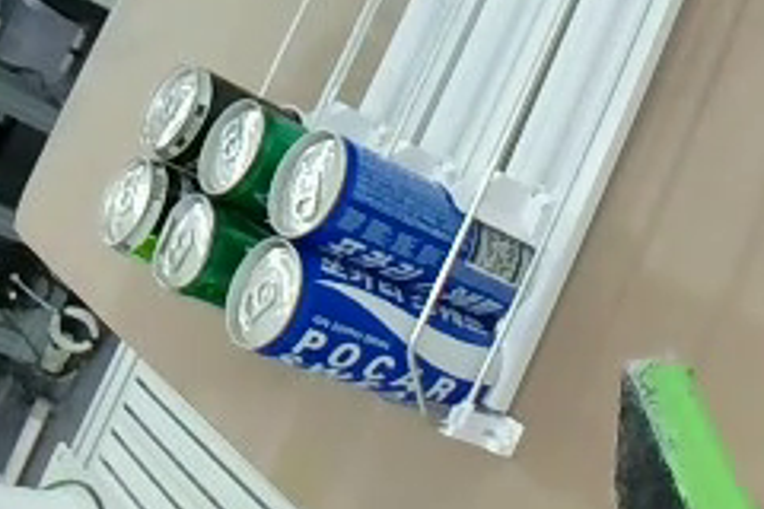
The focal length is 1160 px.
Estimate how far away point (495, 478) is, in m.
0.553
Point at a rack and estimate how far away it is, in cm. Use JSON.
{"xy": [501, 49], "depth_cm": 67.4}
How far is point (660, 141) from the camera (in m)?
0.563
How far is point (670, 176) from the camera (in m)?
0.551
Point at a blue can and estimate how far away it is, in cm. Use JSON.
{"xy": [348, 205], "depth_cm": 50.4}
